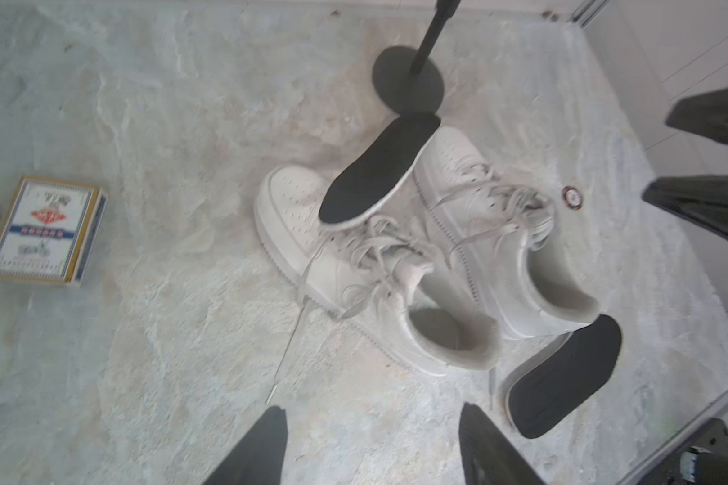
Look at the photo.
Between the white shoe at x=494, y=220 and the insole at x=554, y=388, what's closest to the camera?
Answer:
The white shoe.
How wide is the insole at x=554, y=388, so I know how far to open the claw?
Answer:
70 mm.
